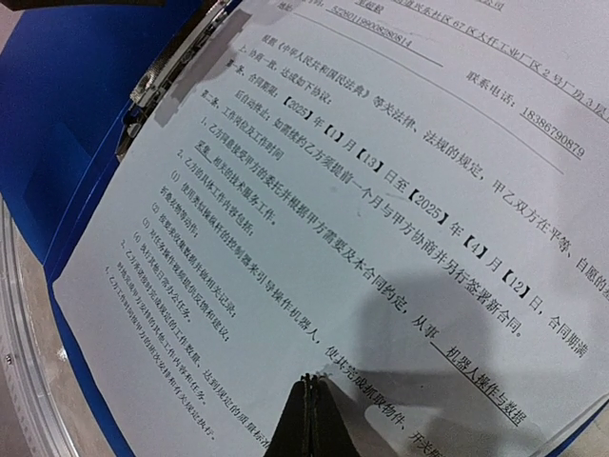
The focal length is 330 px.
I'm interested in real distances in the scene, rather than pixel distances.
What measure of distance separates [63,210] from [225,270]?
14.7 centimetres

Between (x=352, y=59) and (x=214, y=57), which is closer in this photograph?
(x=352, y=59)

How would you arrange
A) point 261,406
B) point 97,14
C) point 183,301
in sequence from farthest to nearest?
point 97,14 > point 183,301 > point 261,406

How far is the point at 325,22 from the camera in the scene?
11.4 centimetres

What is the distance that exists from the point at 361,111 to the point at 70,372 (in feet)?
0.739

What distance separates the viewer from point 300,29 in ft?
0.389

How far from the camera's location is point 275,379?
101 millimetres

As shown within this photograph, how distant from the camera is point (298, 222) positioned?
10.6 centimetres

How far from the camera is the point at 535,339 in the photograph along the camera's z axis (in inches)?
2.83

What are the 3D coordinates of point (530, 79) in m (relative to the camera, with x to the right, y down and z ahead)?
(0.073, -0.048, 0.080)

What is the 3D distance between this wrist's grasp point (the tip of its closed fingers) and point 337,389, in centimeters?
0.9

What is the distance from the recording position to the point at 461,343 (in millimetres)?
80

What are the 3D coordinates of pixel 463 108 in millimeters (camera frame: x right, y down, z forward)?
(50, -37, 89)

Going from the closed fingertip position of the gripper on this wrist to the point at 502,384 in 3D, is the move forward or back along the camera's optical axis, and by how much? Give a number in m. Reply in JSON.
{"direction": "back", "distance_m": 0.020}

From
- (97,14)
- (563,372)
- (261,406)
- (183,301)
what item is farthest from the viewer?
(97,14)

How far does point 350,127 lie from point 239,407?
106mm

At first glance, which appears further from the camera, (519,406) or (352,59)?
(352,59)

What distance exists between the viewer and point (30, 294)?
0.196m

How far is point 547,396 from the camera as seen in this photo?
67mm

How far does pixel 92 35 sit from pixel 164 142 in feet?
0.386

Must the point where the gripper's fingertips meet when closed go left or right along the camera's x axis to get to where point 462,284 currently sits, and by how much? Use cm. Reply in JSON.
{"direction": "right", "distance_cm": 4.3}

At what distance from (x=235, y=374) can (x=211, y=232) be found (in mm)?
54

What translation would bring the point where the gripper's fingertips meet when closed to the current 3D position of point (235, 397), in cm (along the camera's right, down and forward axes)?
(-2.7, 0.9, 1.3)

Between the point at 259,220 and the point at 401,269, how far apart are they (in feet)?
0.167

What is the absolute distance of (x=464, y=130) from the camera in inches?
3.47

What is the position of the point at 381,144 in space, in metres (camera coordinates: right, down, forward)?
(0.024, -0.026, 0.099)

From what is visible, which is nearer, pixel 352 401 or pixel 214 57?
pixel 352 401
